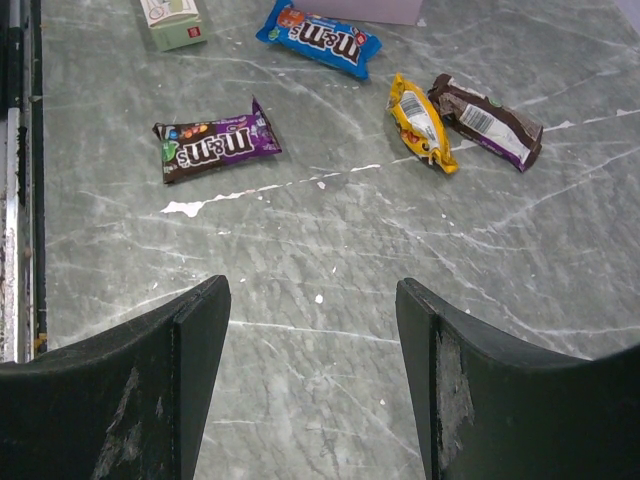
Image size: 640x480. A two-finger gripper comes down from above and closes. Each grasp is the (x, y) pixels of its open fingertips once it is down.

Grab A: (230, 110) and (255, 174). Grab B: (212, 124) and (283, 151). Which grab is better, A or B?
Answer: A

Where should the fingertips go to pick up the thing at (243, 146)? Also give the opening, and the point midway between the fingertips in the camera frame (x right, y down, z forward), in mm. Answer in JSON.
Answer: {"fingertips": [[211, 120], [225, 176]], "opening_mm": 68, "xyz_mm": [-107, -88, 385]}

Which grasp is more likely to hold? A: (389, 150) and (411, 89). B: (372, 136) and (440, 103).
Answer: A

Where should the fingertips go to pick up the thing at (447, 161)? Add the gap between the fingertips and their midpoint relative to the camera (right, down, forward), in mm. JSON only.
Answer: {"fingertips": [[386, 145], [443, 120]], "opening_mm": 71, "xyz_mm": [90, -107, 402]}

